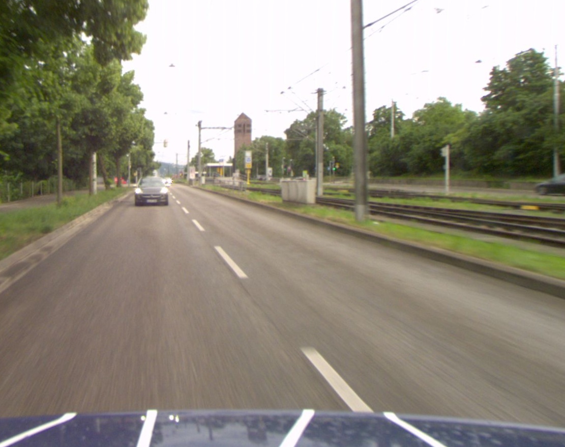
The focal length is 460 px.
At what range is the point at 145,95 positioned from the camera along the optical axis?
34778mm

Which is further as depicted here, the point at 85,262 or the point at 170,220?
the point at 170,220

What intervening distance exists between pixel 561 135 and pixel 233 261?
128 ft

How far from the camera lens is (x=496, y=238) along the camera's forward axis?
1288 centimetres

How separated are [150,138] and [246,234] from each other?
1400 inches

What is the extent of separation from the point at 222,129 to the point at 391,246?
160 feet

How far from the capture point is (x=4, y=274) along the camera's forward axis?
6.51 m

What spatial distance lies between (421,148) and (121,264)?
50.4 m

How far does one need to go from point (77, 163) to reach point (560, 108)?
42.3 metres

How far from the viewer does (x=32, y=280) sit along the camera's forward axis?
268 inches

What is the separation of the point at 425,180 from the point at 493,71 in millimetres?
15580

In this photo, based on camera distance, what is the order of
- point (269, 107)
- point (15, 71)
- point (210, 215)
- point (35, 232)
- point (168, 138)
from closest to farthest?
point (15, 71) → point (35, 232) → point (210, 215) → point (269, 107) → point (168, 138)

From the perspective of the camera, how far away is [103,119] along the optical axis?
24.2 m

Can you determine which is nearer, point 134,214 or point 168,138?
point 134,214

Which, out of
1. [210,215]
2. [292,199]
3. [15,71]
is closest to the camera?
[15,71]

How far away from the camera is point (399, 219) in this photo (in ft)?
56.1

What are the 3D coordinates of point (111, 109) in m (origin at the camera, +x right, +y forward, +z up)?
(-9.67, 24.13, 6.36)

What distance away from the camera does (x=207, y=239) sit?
11.7 m

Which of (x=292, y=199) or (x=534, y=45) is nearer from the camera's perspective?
(x=292, y=199)

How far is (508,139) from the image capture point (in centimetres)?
4658

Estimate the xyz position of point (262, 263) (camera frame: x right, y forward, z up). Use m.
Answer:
(-0.48, 8.80, -0.73)

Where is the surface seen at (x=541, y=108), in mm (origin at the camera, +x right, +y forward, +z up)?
(18596, 41609, 9031)

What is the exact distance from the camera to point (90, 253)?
30.6ft
